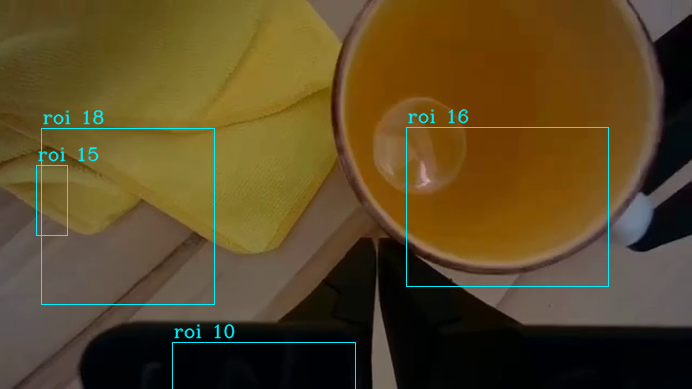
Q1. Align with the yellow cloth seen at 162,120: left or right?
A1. left

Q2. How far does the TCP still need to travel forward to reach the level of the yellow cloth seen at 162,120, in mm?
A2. 70 mm

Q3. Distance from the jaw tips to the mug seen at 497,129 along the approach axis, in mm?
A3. 28 mm

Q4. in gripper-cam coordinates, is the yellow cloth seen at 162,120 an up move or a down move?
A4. up

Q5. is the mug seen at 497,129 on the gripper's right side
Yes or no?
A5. yes

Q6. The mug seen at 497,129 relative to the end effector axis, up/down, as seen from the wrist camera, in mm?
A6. up 36 mm

